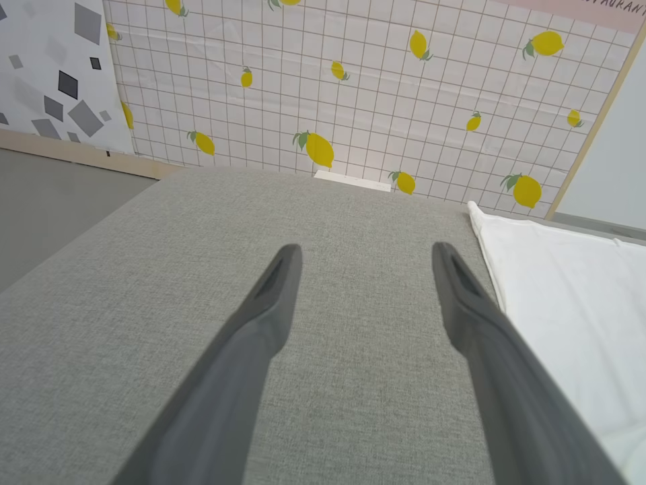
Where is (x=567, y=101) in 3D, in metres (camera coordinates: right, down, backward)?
(0.589, -0.341, -0.713)

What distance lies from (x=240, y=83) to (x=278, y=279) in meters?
0.904

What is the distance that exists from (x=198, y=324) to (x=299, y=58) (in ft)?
2.490

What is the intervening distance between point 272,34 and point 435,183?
568 millimetres

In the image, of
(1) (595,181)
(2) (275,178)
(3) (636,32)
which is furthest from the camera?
(1) (595,181)

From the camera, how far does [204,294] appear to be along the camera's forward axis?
25.5 cm

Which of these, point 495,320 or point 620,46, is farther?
point 620,46

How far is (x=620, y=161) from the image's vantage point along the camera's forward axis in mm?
900

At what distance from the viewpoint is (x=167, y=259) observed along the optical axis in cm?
28.9

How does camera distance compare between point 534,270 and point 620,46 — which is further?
point 620,46

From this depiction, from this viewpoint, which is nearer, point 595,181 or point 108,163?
point 595,181

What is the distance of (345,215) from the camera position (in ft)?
1.173

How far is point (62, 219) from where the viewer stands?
922 mm

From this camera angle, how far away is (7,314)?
0.788ft

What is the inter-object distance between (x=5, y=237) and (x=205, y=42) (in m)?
0.705

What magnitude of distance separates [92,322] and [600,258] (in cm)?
47.3

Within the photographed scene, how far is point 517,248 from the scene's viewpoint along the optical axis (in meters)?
0.328

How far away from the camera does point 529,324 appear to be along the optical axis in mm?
241

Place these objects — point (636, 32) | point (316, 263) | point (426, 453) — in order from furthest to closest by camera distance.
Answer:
point (636, 32)
point (316, 263)
point (426, 453)

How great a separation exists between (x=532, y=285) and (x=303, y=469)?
9.41 inches

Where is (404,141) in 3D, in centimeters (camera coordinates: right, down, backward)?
(22.0, -27.5, -85.5)

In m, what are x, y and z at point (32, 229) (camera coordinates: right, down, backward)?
(-0.747, -0.034, -0.886)

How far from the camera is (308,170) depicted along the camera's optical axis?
3.155 ft
